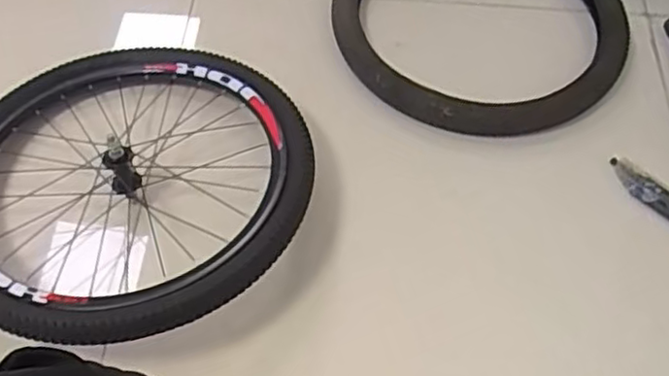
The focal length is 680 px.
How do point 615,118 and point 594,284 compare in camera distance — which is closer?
point 594,284

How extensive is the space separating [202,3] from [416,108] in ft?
1.515

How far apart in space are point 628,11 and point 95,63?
35.64 inches

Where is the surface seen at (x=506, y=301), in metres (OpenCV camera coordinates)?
(0.226, 0.152, 0.944)

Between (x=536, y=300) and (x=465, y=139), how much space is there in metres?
0.268

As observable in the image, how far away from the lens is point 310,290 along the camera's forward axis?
36.42 inches

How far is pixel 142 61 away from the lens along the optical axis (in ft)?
3.639

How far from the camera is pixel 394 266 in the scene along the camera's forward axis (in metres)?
0.942

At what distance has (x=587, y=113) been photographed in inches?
43.44

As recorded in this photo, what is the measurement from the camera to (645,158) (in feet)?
3.482

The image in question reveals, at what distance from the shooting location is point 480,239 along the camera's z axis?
98.5 centimetres

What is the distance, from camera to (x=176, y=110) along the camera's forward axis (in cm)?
107.1

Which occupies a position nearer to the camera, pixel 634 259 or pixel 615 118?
pixel 634 259

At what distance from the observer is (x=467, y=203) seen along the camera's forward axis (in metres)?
1.003

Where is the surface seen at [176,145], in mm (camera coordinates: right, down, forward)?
(-237, -64, 1001)

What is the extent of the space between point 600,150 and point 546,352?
0.338m

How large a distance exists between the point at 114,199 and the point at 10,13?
0.536 m

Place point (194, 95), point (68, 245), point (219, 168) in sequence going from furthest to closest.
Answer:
point (194, 95) > point (219, 168) > point (68, 245)

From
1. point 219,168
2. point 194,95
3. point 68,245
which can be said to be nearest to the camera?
point 68,245

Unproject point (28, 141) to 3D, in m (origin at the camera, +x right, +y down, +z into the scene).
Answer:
(-0.470, -0.072, 1.010)

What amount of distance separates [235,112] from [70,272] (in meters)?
0.338

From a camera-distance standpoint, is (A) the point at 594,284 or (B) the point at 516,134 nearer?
(A) the point at 594,284

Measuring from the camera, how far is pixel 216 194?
3.184 feet
